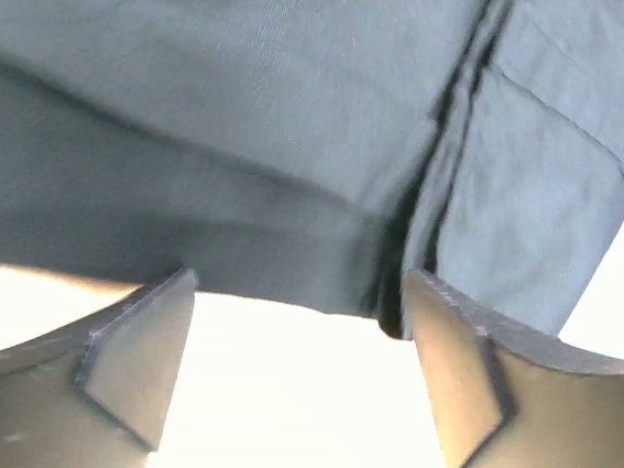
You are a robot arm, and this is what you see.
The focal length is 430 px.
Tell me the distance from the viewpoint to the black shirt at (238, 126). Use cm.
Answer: 14.3 cm.
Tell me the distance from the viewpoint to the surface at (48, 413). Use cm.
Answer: 7.6 cm.
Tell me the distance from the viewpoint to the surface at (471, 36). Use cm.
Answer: 18.7 cm.
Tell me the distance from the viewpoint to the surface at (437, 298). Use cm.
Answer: 12.4 cm.
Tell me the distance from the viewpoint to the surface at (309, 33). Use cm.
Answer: 14.7 cm.
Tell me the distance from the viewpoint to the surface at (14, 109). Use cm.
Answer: 11.6 cm.
